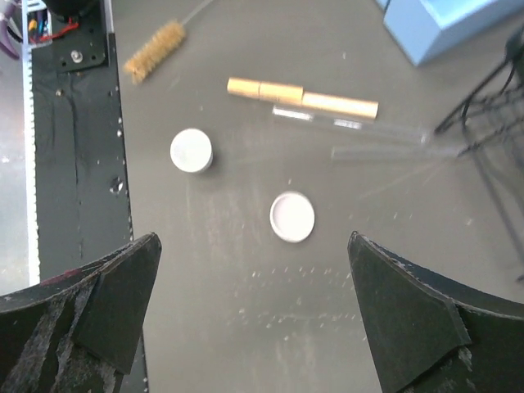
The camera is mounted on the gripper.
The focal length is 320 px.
Input: Measured horizontally, which side edge of the photo is a longer distance from the amber-bristled brush at (168,38): left or right?
(a) right (b) left
Output: (a)
Input: Which direction in the picture, right or left, would the amber-bristled brush at (168,38) travel if it were pushed directly toward the gripper?
(a) left (b) right
Output: (b)
